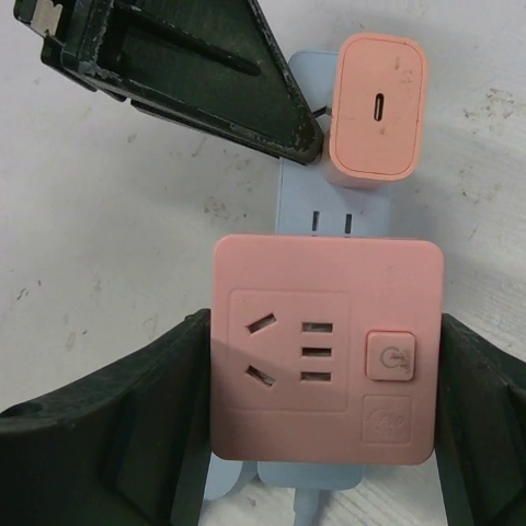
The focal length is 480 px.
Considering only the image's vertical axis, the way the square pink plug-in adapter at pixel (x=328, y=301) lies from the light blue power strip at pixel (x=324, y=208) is down.
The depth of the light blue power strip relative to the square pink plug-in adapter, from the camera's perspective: farther.
